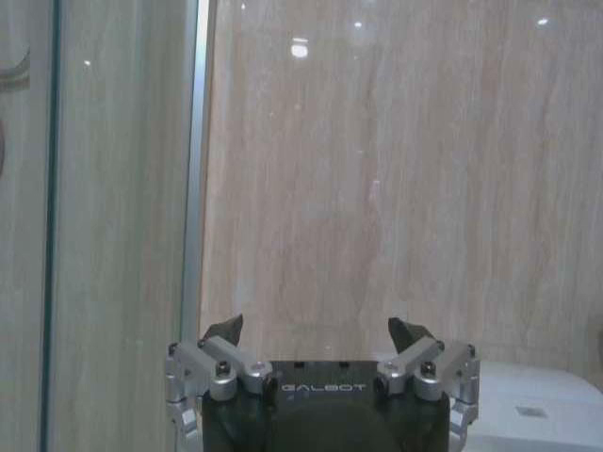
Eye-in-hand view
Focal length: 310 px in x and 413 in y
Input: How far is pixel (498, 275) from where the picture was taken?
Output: About 68.7 cm.
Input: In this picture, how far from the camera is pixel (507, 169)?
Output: About 68.9 cm.
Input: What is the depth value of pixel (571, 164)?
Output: About 69.1 cm.
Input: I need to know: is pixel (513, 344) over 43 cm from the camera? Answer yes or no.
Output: Yes.
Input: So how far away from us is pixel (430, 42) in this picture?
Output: About 67.9 cm.
